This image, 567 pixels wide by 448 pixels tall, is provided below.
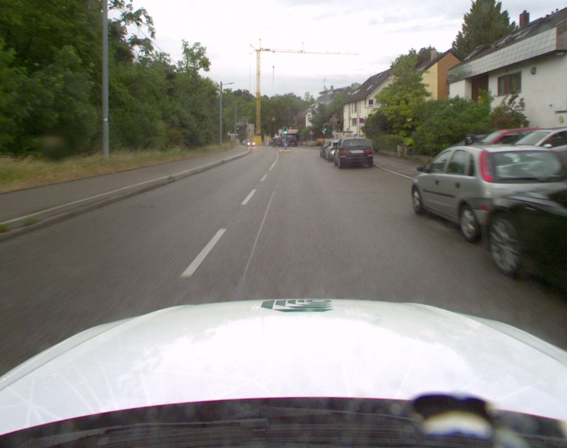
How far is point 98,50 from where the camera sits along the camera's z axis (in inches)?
831

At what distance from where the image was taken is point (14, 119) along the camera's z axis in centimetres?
1628

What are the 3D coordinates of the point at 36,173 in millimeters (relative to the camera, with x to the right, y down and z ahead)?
(-7872, -1647, 13786)

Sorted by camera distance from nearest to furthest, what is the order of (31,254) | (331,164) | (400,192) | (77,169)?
1. (31,254)
2. (400,192)
3. (77,169)
4. (331,164)

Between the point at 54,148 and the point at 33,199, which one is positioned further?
the point at 54,148

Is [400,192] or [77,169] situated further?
[77,169]

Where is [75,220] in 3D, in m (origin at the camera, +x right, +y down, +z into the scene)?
(-4.20, -0.12, 8.90)

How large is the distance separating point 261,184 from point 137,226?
7.39 m

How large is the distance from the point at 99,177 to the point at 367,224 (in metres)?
12.5

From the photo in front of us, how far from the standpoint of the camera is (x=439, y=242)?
6.46 meters

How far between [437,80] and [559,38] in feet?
99.2

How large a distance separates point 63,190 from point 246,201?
19.0 ft

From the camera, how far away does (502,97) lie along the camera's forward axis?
25033 millimetres

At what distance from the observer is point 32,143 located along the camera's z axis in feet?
59.2

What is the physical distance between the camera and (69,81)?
61.1 ft

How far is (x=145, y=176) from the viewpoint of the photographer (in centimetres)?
1806

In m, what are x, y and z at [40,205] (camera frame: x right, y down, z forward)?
(-5.51, -0.46, 9.94)

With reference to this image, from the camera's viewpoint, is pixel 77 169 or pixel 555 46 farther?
pixel 555 46

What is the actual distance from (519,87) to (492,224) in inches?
927

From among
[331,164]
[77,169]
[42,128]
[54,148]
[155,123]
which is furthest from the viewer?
[155,123]

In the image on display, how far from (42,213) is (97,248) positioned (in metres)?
3.25

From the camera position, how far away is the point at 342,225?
7827 millimetres

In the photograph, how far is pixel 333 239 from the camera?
6.76 m
